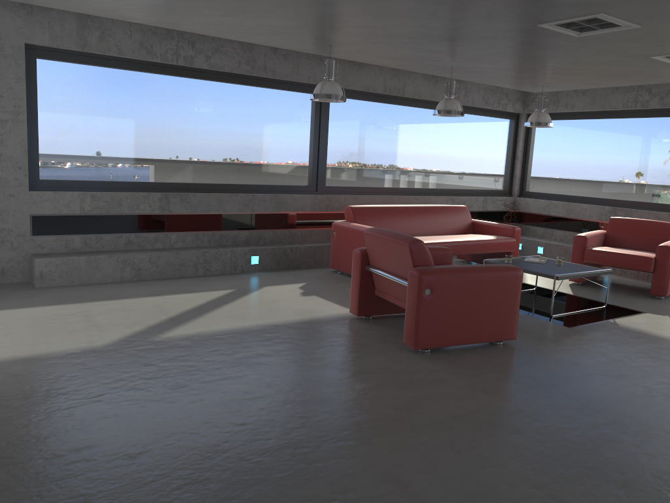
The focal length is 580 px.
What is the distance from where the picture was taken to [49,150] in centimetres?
627

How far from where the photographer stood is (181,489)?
2.55m

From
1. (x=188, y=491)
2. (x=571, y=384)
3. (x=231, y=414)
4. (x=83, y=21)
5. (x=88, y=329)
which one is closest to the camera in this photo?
(x=188, y=491)

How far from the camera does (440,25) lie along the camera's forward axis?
4959 millimetres

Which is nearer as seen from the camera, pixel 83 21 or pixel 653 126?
pixel 83 21

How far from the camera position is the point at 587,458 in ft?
9.95

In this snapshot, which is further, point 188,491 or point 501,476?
point 501,476

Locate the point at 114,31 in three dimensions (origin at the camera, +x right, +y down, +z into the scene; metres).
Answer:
(-2.40, -2.40, 6.32)

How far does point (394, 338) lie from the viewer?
490cm

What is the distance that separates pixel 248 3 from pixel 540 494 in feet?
13.0

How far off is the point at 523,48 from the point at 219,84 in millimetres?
3638

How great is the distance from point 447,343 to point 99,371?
8.44ft

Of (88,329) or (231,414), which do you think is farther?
(88,329)

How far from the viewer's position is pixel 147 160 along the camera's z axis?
6.88 meters

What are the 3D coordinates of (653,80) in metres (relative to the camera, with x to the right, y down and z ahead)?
(3.95, -2.11, 7.19)

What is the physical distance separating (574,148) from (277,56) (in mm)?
5361

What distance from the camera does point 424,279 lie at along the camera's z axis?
443 centimetres

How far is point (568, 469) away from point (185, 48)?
5956 millimetres

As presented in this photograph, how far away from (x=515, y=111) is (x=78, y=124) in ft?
23.6

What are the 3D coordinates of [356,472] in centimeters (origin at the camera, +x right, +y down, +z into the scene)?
(10, 105, 277)

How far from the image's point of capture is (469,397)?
374 cm

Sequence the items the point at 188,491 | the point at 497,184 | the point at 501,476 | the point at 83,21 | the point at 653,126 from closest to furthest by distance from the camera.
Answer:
1. the point at 188,491
2. the point at 501,476
3. the point at 83,21
4. the point at 653,126
5. the point at 497,184

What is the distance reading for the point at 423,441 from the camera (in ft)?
10.2
